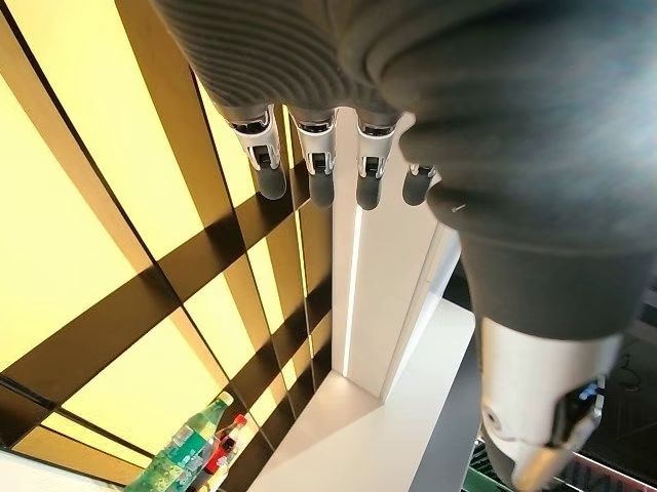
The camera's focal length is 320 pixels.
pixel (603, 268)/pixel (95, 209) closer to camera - pixel (603, 268)
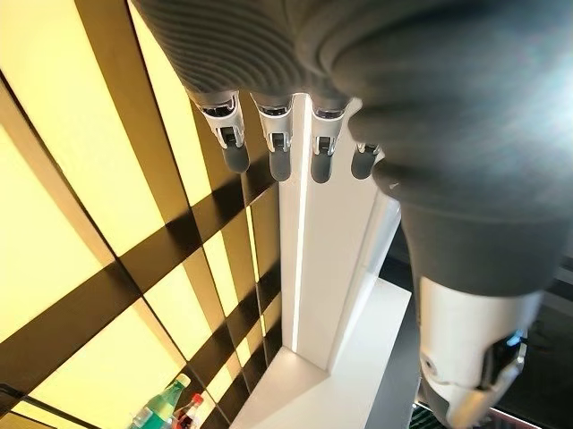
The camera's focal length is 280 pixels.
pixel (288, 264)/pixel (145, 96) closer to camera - pixel (145, 96)
